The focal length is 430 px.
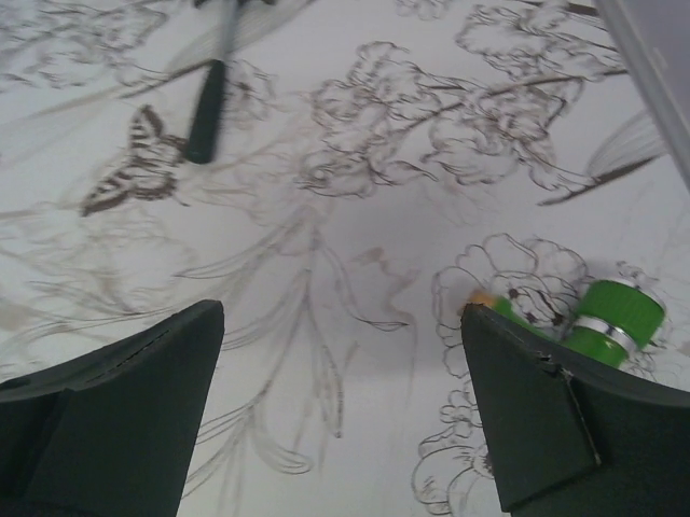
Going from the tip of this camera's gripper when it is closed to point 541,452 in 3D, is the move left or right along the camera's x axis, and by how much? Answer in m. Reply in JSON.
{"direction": "right", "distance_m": 0.047}

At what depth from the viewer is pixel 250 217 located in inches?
10.47

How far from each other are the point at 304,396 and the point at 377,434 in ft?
0.142

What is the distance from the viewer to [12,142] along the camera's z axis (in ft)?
0.928

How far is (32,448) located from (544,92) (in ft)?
1.136

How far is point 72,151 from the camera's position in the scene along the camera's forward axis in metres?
0.281

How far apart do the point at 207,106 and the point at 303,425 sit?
0.215 m

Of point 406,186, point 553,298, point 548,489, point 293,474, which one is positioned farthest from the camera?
point 406,186

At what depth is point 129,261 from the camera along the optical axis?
254 millimetres

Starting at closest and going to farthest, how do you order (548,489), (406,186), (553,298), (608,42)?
1. (548,489)
2. (553,298)
3. (406,186)
4. (608,42)

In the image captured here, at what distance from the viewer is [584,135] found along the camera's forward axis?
0.295 m

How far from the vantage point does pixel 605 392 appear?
0.075 metres

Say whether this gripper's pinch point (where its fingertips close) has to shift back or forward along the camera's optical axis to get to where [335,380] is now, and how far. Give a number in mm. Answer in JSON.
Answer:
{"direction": "forward", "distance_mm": 82}

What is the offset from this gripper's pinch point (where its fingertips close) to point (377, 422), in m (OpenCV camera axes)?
(0.021, 0.068, 0.075)

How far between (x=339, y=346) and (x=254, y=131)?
157 millimetres

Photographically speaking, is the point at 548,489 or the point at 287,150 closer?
the point at 548,489

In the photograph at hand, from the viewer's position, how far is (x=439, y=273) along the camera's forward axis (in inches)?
10.05

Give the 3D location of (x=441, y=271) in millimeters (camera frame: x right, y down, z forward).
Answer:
(56, 7, 256)

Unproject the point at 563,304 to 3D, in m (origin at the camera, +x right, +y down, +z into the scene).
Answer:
(0.127, 0.026, 0.250)

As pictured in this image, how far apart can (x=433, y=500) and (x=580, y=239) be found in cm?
17.8

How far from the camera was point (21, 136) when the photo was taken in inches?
11.21

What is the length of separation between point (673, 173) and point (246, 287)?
293 millimetres

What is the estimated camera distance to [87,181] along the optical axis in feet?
0.895

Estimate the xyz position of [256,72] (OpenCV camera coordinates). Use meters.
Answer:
(-0.068, -0.138, 0.308)

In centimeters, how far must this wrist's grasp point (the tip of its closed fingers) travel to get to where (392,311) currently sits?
10.3

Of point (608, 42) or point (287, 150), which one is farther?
point (608, 42)
